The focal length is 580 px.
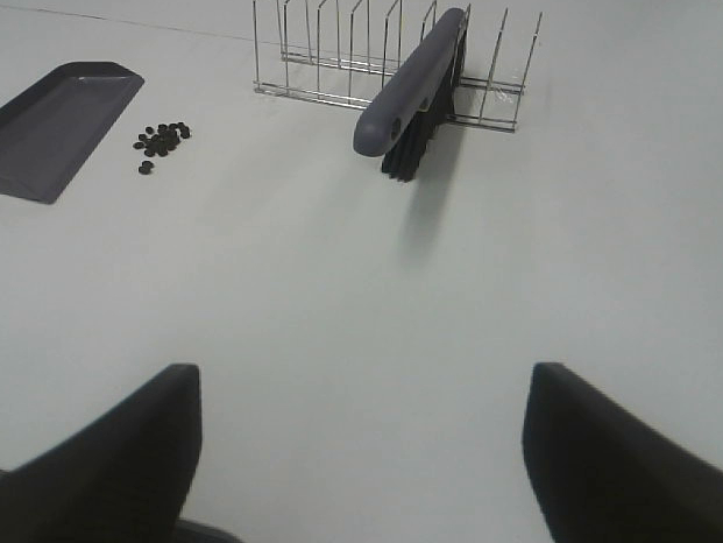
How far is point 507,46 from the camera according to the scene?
2.487 ft

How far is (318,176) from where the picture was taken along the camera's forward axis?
57.6 cm

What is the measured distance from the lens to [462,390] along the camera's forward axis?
42.2 centimetres

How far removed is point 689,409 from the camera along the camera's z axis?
0.41 meters

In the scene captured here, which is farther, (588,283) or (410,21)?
(410,21)

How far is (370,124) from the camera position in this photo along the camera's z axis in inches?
15.74

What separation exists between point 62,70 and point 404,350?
537mm

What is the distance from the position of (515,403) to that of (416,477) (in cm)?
9.0

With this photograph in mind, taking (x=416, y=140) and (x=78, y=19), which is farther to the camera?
(x=78, y=19)

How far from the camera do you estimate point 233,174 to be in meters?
0.58

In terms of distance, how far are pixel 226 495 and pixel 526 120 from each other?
19.40 inches

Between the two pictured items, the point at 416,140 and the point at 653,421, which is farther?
the point at 416,140

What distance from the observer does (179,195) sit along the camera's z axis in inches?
21.81

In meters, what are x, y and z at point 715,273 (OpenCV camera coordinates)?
(0.301, 0.001, 0.500)

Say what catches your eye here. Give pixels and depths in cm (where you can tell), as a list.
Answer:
- wire rack [340, 51]
- brush [410, 86]: 45.6 cm

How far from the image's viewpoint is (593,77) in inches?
27.90

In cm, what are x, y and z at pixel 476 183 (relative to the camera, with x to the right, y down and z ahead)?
(11.4, -8.7, 57.4)

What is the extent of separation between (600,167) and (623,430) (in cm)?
55.8
